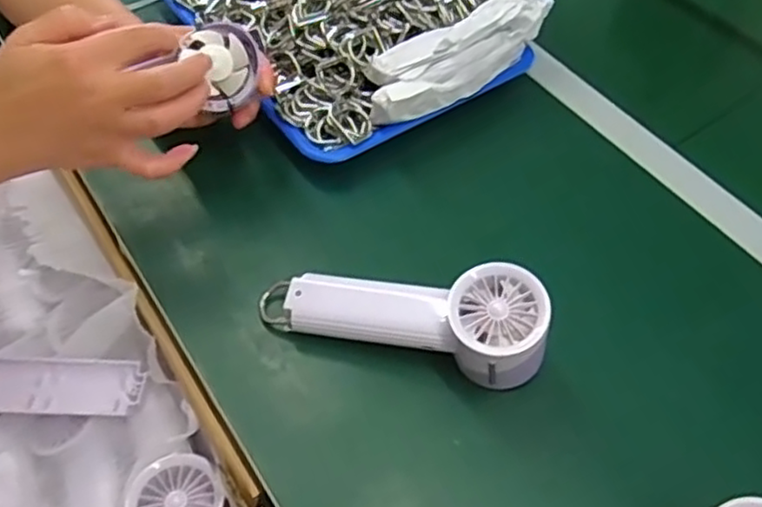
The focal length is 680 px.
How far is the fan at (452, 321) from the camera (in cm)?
45.3
